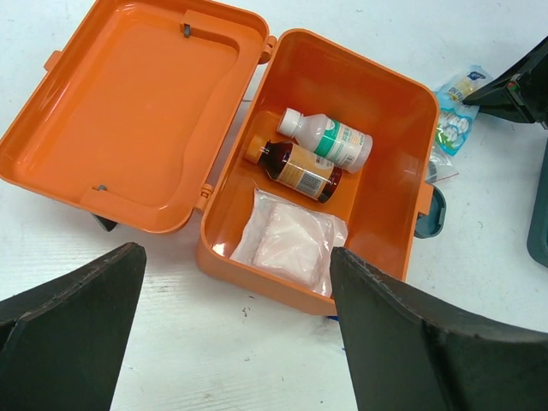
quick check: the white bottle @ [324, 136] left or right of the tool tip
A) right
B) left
A) right
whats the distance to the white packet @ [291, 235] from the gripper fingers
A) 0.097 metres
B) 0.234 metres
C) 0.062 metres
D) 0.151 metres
B) 0.234 metres
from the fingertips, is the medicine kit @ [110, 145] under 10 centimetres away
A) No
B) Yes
A) No
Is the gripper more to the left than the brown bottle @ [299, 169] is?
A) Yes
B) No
A) Yes
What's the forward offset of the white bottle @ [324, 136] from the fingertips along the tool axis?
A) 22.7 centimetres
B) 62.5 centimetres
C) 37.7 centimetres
A) 22.7 centimetres
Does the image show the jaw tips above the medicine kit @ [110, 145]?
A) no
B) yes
A) no
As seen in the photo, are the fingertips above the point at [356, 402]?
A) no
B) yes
B) yes
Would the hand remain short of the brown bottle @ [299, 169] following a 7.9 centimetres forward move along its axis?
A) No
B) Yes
B) Yes
